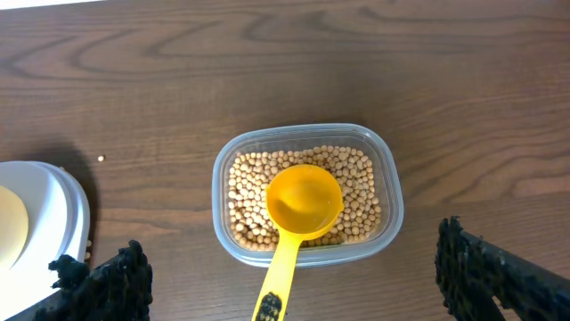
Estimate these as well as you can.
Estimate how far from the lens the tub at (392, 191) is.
248 millimeters

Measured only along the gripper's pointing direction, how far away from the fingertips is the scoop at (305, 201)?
144 millimeters

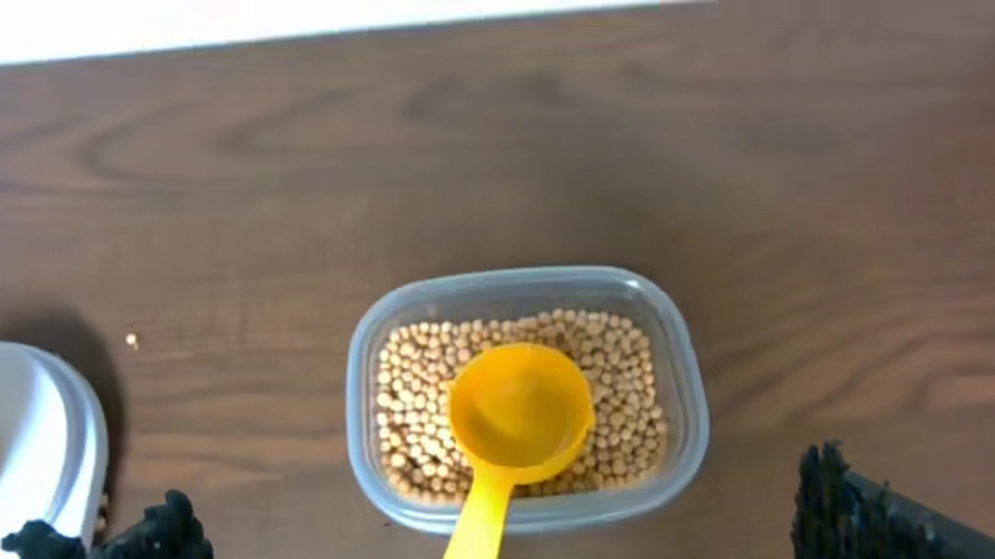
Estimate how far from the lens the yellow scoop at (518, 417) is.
273 millimeters

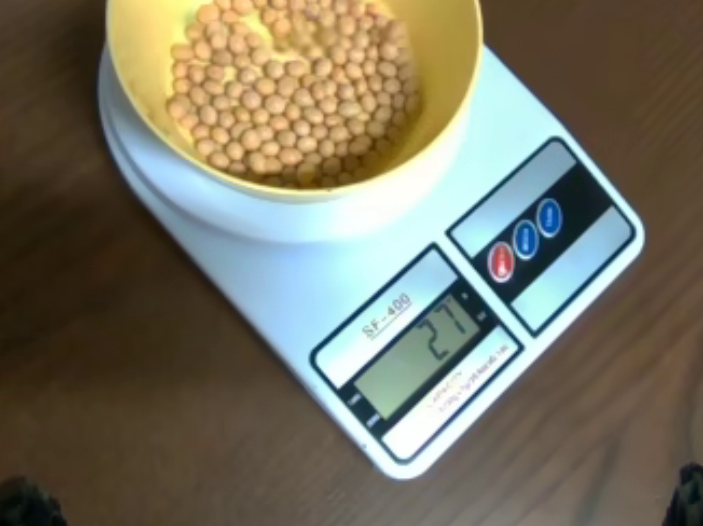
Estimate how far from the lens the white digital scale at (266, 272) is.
261 millimeters

